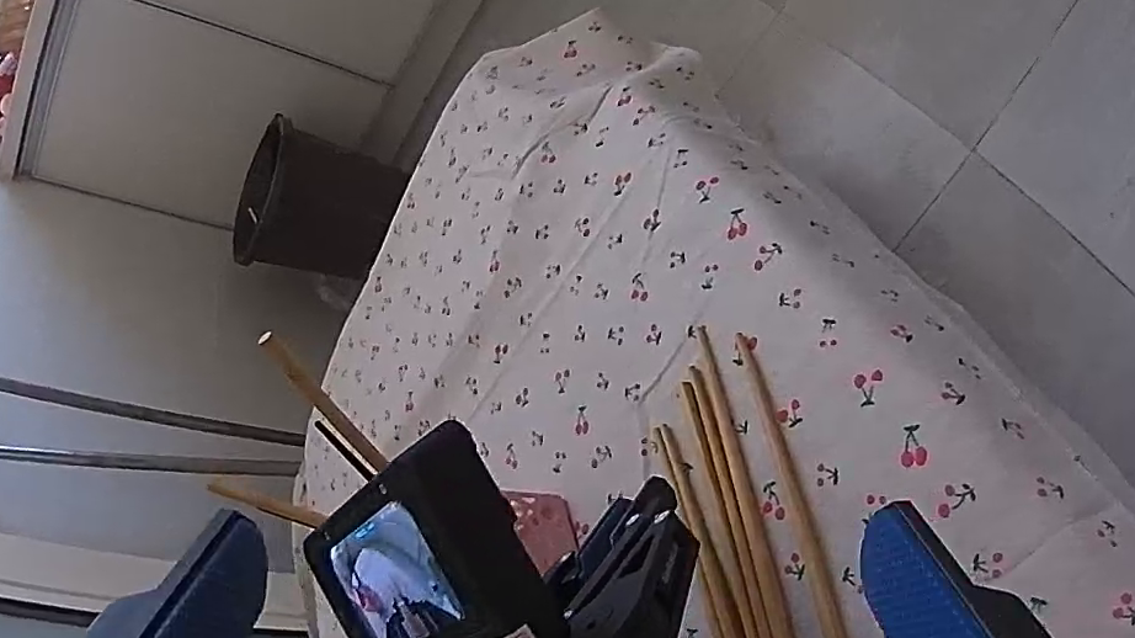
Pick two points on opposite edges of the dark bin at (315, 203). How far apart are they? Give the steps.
Actual size ≈ 21.3 cm
Edges: (289, 266), (340, 147)
Apparent size = √((340 - 289)² + (266 - 147)²) = 129 px
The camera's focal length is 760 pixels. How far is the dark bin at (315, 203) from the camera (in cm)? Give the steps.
Depth = focal length · actual size / apparent size = 760 · 21.3 / 129 = 125.5 cm
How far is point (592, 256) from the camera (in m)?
0.475
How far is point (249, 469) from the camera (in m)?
0.871
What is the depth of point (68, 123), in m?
1.135
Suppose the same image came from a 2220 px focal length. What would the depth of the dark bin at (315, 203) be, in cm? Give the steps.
Depth = focal length · actual size / apparent size = 2220 · 21.3 / 129 = 366.6 cm
